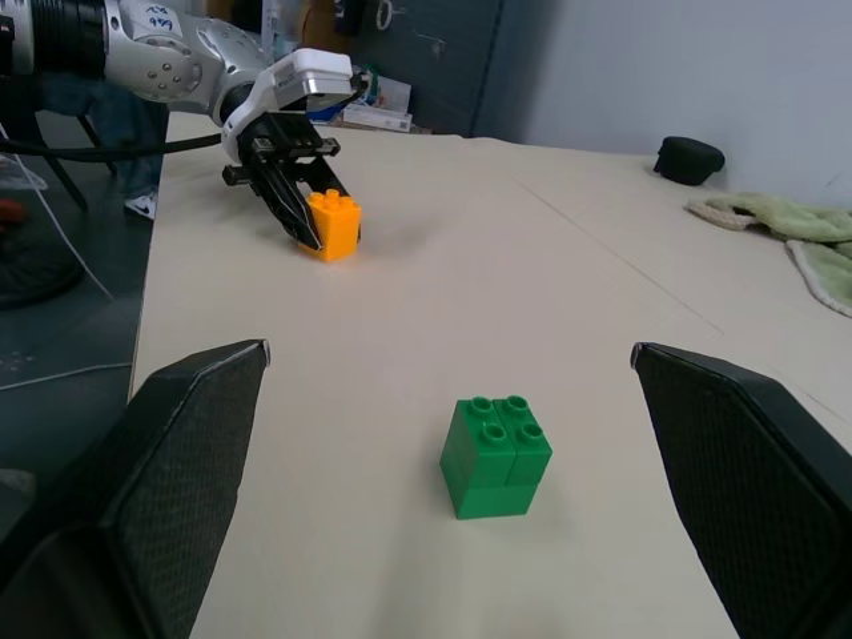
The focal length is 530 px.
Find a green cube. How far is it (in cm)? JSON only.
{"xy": [494, 458], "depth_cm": 19.3}
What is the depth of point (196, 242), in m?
0.359
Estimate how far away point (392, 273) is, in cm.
37.2
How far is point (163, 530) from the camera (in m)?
0.060
